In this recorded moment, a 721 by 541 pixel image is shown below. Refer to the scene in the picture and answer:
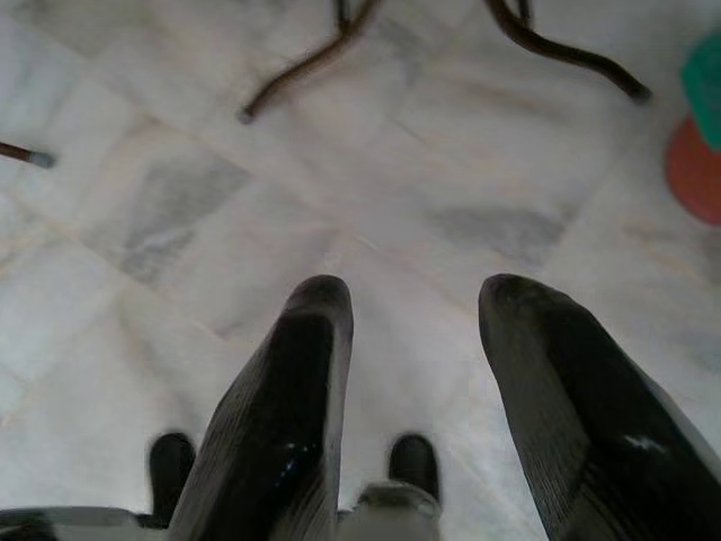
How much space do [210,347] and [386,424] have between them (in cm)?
28.6

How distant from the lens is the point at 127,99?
0.842 metres

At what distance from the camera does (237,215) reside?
747mm

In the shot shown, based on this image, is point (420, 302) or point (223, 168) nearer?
point (420, 302)

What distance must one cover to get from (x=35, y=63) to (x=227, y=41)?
0.383 metres

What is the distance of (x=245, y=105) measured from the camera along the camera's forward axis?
813 millimetres

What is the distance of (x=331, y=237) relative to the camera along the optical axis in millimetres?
711

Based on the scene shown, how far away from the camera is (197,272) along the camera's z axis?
723mm

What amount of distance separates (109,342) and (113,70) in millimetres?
517

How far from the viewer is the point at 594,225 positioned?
0.677 meters

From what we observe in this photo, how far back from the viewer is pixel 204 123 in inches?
32.07

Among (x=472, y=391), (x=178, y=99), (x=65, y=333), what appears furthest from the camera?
(x=178, y=99)

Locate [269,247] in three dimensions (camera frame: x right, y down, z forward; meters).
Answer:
(-0.143, -0.031, 0.720)

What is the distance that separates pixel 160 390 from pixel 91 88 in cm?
58.9

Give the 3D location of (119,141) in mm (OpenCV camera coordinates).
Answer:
(-439, -229, 826)

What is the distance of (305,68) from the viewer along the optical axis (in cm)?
68.6

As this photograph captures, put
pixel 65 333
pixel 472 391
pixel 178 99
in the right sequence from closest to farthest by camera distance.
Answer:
pixel 472 391 → pixel 65 333 → pixel 178 99

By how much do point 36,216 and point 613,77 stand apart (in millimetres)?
1005

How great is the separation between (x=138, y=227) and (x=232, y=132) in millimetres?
230

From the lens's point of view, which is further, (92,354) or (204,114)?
(204,114)

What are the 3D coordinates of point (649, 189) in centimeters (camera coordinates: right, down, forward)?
(44.8, -12.0, 70.1)

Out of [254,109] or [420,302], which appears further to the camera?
[254,109]

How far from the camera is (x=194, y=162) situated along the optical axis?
79.6 centimetres
